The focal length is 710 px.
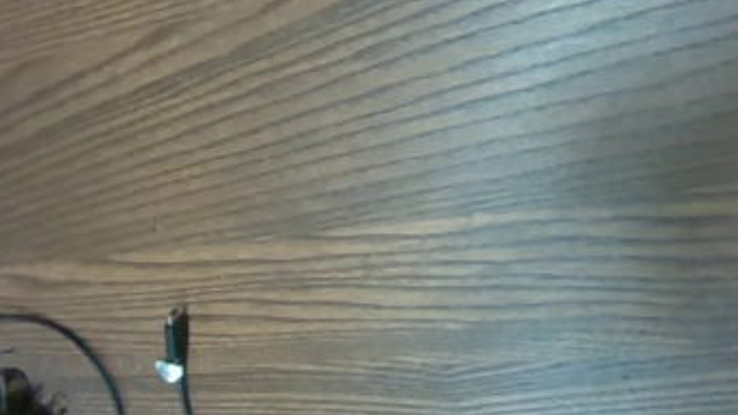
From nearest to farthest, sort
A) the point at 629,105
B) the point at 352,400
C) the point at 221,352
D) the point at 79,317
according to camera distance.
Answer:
the point at 629,105 → the point at 352,400 → the point at 221,352 → the point at 79,317

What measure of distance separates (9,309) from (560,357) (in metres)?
0.339

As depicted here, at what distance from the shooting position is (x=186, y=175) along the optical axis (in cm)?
38.9

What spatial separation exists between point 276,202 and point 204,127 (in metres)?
0.056

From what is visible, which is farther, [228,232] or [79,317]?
[79,317]

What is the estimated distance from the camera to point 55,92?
0.411m

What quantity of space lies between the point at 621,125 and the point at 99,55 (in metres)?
0.279

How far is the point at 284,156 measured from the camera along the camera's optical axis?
14.29 inches

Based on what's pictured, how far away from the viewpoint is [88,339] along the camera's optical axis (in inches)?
17.38

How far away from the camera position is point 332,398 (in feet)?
1.260

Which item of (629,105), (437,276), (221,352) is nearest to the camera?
(629,105)

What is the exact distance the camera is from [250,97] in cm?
36.3

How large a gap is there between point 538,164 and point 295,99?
12.4 cm

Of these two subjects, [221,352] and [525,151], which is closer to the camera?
[525,151]

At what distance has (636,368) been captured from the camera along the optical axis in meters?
0.319

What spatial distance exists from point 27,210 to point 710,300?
1.247 ft

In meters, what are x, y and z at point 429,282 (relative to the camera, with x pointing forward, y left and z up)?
(0.348, -0.030, -0.036)

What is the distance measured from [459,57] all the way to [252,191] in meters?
0.131

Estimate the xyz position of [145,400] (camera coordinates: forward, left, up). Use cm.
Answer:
(43.4, 13.1, -11.3)

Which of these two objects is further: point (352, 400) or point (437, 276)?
point (352, 400)

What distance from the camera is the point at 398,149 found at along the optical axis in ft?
1.113

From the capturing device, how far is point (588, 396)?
330 mm

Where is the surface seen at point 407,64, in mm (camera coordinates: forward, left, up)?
(328, -18, 67)
